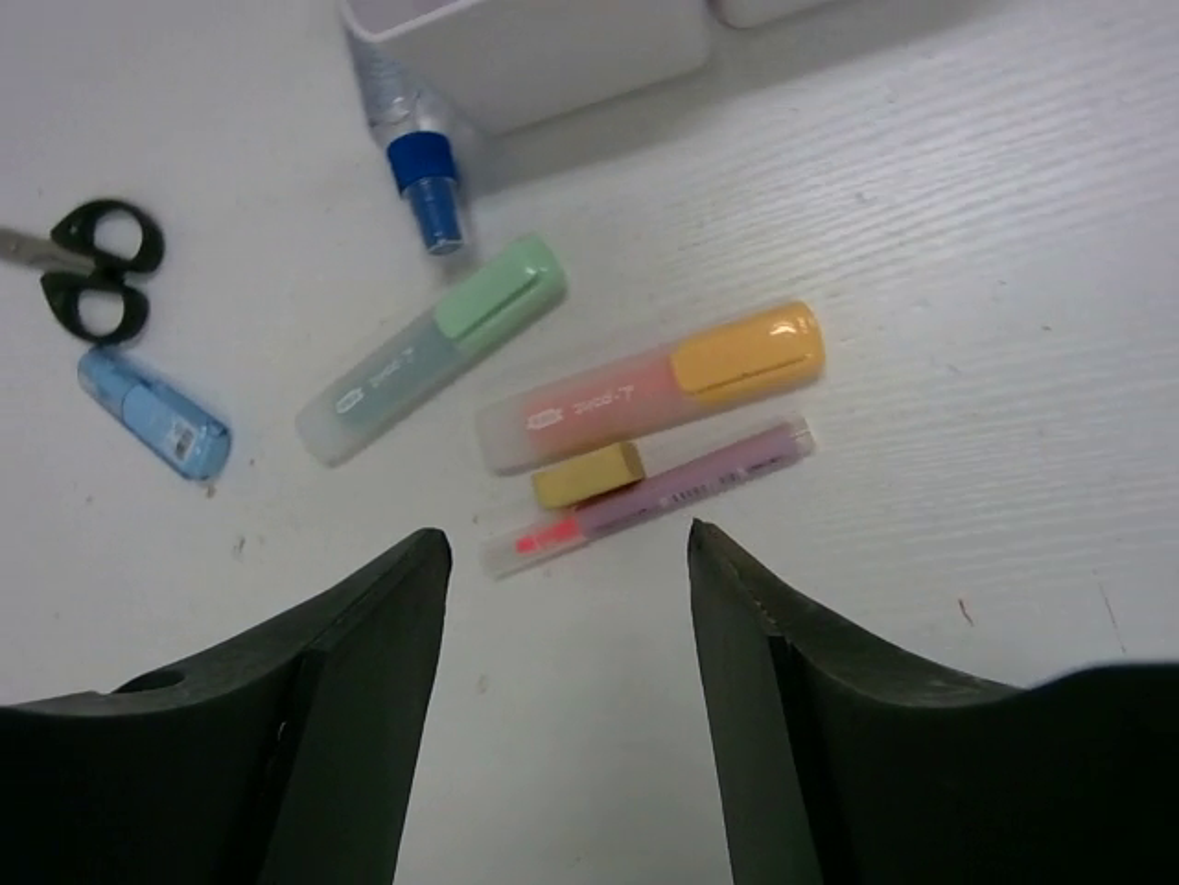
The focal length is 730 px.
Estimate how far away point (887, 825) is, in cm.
5.5
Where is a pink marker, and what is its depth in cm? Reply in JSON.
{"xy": [770, 450], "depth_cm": 22.4}
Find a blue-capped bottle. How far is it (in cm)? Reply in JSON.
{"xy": [402, 111], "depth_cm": 24.7}
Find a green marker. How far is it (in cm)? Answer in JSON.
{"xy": [489, 308], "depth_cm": 24.5}
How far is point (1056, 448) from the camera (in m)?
0.21
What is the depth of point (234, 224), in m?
0.30
